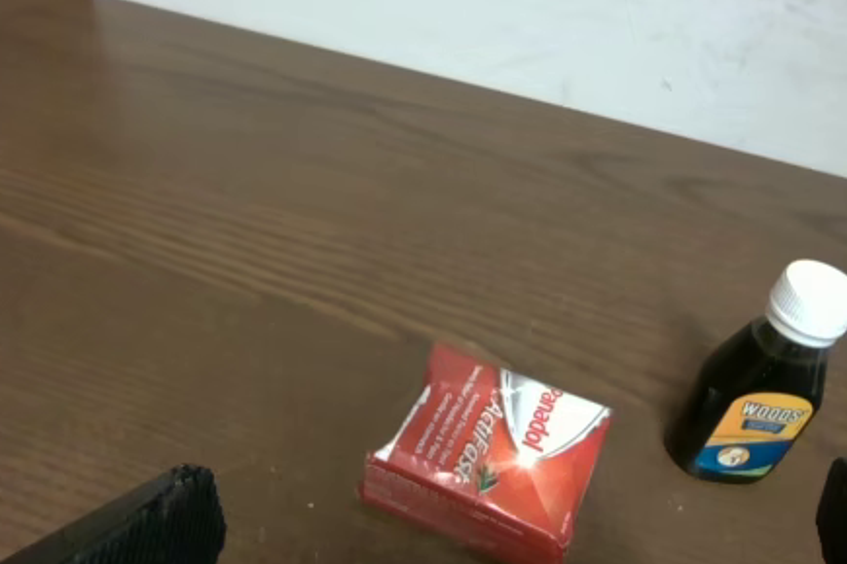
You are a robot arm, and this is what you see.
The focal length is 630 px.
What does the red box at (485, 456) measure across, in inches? About 3.0 in, judging by the image.
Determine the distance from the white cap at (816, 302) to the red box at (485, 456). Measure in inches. About 5.4 in.
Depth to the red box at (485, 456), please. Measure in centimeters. Its depth is about 24.7 cm.
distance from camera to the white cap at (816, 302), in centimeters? 23.3 cm, roughly.
